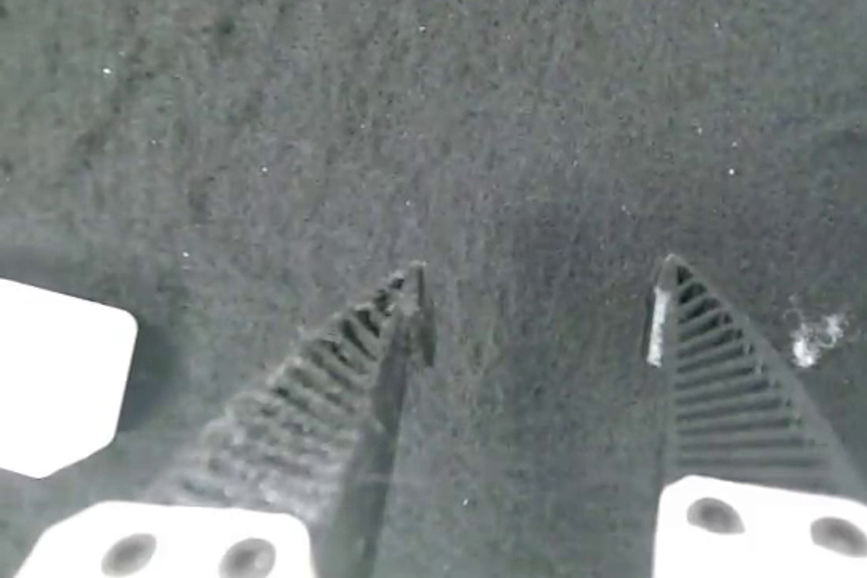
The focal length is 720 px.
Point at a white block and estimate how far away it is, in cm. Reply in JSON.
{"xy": [65, 346], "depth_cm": 14.6}
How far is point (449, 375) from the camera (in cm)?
14.7
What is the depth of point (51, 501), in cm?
15.3
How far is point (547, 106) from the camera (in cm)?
14.6
